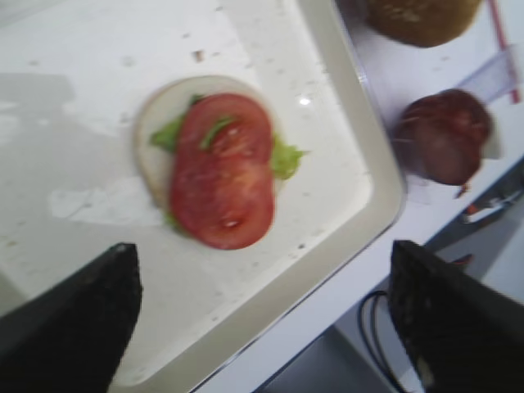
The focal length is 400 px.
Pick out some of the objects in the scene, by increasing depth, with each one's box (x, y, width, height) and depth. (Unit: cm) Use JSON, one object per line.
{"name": "white tray", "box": [0, 0, 403, 392], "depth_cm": 20.8}
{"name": "green lettuce leaf", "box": [150, 114, 35, 39], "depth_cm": 21.8}
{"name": "round bread slice", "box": [133, 75, 149, 137], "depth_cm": 22.2}
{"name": "green lettuce leaf", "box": [189, 94, 17, 12], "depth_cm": 22.5}
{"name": "red tomato slice", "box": [170, 94, 104, 156], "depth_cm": 22.5}
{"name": "green lettuce leaf", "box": [165, 213, 27, 24], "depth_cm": 22.6}
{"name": "round bread slice", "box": [367, 0, 114, 47], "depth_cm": 23.2}
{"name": "green lettuce leaf", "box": [270, 134, 36, 46], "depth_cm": 25.0}

